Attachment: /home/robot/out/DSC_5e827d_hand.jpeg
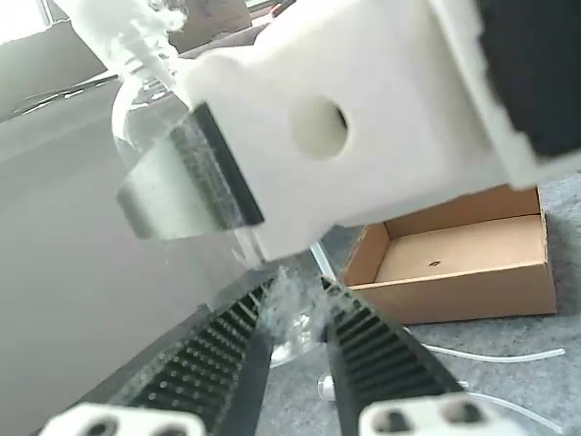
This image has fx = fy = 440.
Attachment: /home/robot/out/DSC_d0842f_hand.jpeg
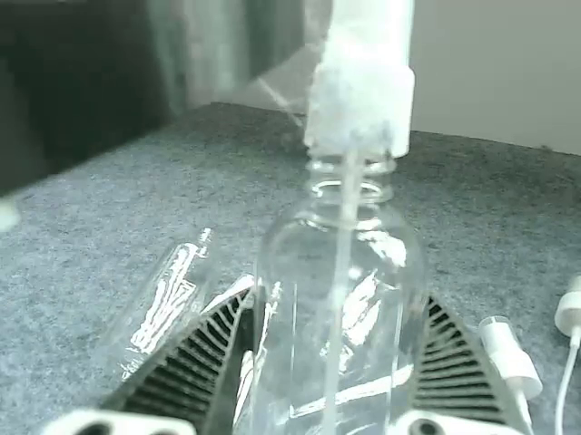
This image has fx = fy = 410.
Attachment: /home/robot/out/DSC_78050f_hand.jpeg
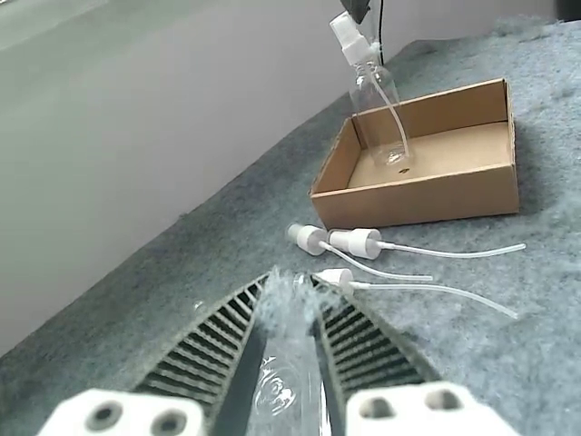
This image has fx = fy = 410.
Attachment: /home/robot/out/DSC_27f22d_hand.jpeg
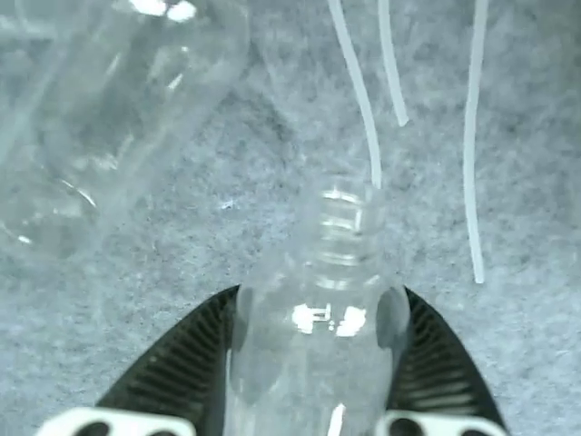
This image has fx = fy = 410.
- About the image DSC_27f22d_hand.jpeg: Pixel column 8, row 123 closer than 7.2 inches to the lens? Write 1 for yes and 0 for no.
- 1
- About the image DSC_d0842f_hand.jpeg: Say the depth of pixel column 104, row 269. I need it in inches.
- Around 12.4 inches.
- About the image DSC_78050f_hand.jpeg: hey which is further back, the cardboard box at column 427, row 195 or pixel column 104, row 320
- Looks like pixel column 104, row 320.
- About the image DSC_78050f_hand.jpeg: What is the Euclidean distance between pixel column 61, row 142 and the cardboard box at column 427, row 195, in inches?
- It comes to 14.4 inches.
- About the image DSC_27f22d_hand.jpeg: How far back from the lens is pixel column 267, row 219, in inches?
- Maybe 6.3 inches.
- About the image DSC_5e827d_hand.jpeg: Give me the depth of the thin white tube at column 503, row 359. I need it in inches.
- Depth: 11.0 inches.
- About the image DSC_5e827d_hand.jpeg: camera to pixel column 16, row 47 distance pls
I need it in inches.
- Around 15.2 inches.
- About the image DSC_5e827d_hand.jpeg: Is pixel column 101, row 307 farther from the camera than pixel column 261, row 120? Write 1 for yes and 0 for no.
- 1
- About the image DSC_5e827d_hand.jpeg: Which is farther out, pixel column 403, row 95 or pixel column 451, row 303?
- Pixel column 451, row 303 is more distant.
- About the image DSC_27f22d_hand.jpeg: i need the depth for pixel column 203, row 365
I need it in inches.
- Estimated at 3.6 inches.
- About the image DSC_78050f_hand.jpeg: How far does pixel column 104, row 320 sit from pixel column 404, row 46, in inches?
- I'd say 24.6 inches.
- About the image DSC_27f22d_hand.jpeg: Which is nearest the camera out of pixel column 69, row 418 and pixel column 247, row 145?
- The closer one is pixel column 69, row 418.
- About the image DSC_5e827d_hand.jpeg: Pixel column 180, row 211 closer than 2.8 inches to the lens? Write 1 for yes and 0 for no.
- 0
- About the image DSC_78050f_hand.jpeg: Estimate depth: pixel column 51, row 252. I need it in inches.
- I'd estimate 17.4 inches.
